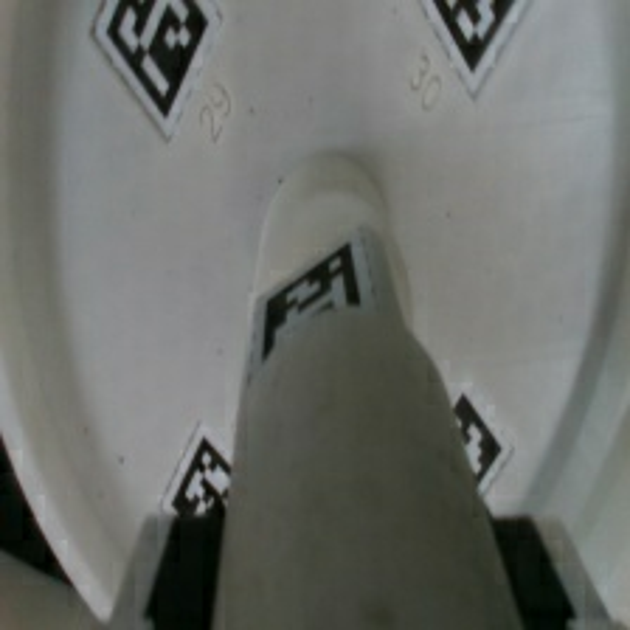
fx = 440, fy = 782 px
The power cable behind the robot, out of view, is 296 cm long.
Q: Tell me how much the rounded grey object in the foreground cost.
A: Can't tell from the photo
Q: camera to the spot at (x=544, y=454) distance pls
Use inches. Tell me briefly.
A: The spot at (x=544, y=454) sits about 6.1 inches away.
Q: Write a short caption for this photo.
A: Wrist view over a pale surface with markers
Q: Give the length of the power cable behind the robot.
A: 296 cm
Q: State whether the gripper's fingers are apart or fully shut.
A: Apart, not fully shut
